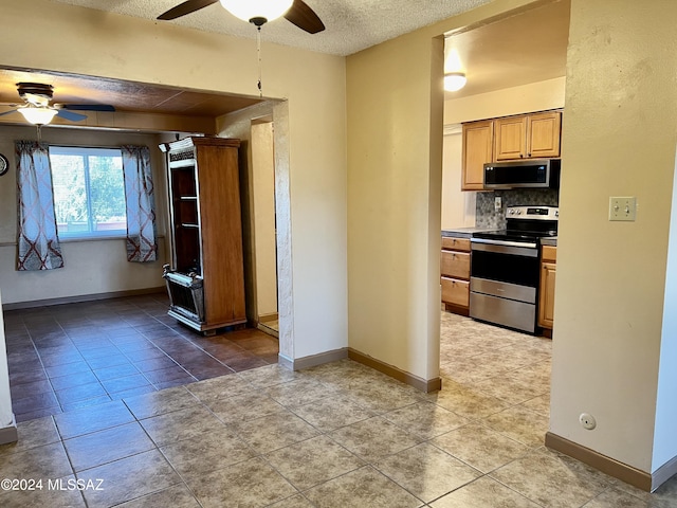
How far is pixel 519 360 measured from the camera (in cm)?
390

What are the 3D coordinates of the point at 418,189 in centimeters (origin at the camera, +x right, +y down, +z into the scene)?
(54, -43, 320)

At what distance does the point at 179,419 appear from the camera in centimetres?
293

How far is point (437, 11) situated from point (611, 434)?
8.03 feet

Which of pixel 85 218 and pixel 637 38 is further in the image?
pixel 85 218

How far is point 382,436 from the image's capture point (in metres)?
2.68

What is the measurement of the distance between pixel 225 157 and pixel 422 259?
251 centimetres

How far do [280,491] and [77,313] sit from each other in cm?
465

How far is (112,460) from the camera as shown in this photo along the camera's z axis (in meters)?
2.47

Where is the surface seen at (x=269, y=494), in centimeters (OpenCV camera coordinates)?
(-32, 110, 217)

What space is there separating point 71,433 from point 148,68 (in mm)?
2220

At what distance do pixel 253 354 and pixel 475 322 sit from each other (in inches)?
94.3

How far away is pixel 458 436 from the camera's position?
2.67 metres

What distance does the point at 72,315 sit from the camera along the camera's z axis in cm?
569

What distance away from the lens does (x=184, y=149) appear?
15.9 feet

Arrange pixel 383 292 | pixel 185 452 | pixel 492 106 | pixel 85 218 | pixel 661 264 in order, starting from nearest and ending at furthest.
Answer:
pixel 661 264, pixel 185 452, pixel 383 292, pixel 492 106, pixel 85 218

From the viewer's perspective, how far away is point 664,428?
2164 millimetres

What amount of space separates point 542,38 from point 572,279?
1.87 meters

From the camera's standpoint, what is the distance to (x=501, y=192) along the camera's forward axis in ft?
17.9

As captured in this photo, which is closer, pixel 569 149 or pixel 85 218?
pixel 569 149

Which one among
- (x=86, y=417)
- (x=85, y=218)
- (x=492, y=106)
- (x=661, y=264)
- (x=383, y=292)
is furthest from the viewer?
(x=85, y=218)

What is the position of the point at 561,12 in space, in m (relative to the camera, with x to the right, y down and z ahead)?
(1.30, -1.41, 2.78)

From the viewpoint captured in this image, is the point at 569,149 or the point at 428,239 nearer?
the point at 569,149
